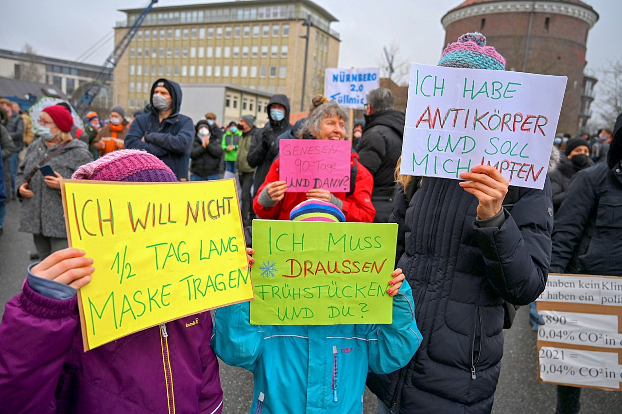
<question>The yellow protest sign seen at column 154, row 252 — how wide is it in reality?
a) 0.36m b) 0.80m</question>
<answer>a</answer>
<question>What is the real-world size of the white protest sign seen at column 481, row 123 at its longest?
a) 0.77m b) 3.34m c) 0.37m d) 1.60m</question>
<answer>c</answer>
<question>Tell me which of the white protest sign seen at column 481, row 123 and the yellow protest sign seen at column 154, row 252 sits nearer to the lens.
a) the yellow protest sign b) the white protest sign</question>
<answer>a</answer>
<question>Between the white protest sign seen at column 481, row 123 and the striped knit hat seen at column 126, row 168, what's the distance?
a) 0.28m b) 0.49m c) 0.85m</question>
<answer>c</answer>
